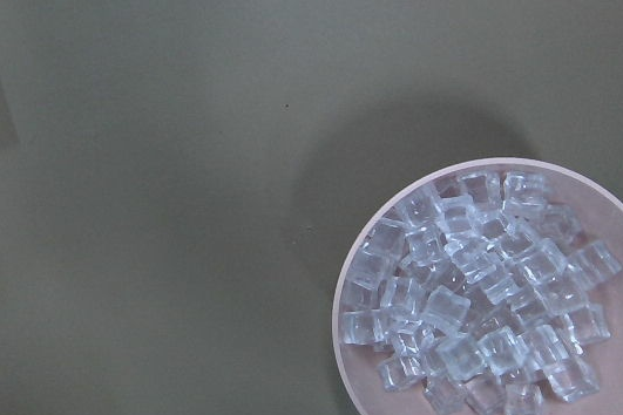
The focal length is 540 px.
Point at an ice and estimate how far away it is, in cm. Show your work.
Location: (523, 406)
Endpoints: (505, 407), (543, 407)
Apparent size = 543 - 505 = 38 px
Real size ≈ 2.4 cm
Distance = focal length · real size / apparent size = 540 · 2.4 / 38 = 34.1 cm
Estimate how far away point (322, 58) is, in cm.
40.7
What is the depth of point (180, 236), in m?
0.42
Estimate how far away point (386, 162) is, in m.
0.41
